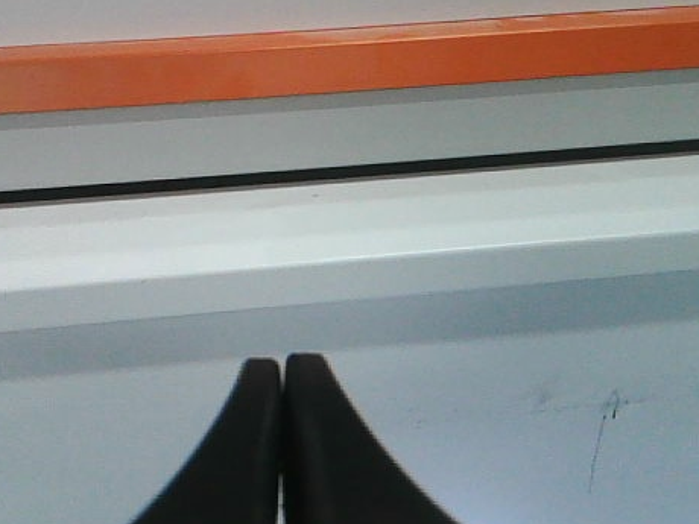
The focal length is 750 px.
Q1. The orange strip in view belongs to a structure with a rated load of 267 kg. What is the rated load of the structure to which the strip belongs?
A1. 267 kg

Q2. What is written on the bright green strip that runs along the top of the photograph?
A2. The strip is orange, with no visible writing.

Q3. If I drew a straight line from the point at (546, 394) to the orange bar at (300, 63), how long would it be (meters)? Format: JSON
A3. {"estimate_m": 0.190}

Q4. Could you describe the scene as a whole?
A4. The view shows a pale, mostly plain surface with a raised white ledge, a thin black line and an orange strip running across it. Two dark, blurred gripper fingers rise from the bottom edge, and a few dark scuff marks are visible at the lower right. No loose objects are apparent.

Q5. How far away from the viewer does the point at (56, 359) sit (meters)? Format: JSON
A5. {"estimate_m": 0.304}

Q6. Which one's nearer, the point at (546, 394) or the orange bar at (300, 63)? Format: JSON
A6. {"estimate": "orange bar at (300, 63)"}

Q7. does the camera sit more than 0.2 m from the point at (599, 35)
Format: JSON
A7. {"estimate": true}

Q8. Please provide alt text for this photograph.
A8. Dark gripper fingers point towards a pale surface crossed by horizontal bands, including an orange one.

